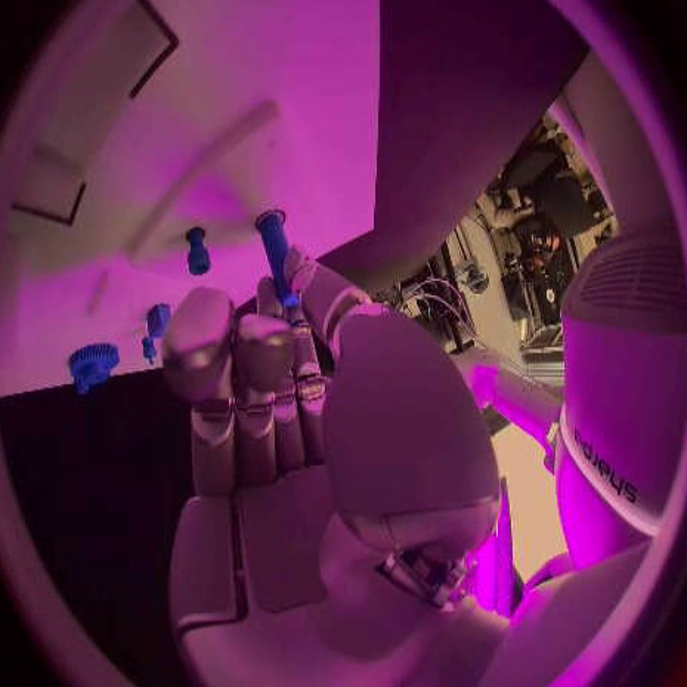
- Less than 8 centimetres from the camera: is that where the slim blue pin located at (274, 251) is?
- No
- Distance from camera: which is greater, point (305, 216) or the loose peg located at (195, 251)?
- Point (305, 216)
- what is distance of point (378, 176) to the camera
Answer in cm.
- Around 14.0 centimetres
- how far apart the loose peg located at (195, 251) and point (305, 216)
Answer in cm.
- Around 8.4 centimetres
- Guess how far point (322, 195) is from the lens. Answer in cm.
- Around 13.0 centimetres
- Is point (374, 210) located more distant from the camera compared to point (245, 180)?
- Yes
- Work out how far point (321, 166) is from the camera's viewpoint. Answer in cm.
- Around 10.5 centimetres
